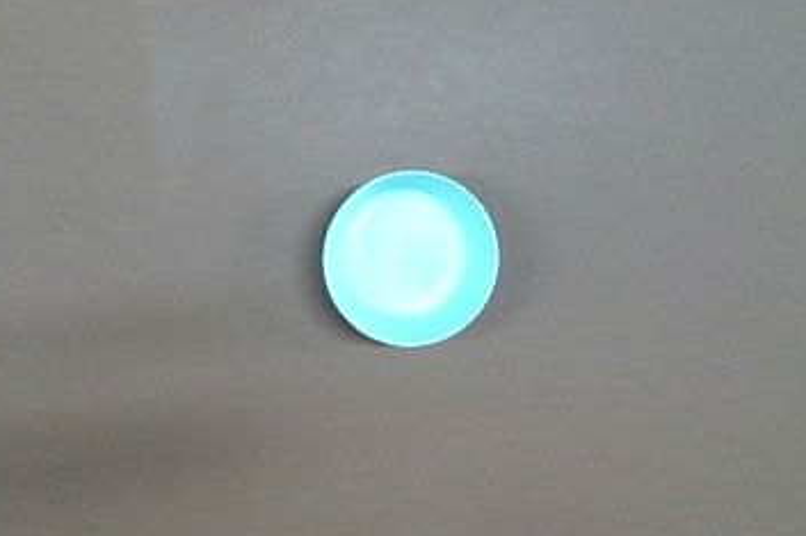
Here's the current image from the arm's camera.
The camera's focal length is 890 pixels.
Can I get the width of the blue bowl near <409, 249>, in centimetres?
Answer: 12.3 cm
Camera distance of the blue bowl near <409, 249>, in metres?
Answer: 0.639 m
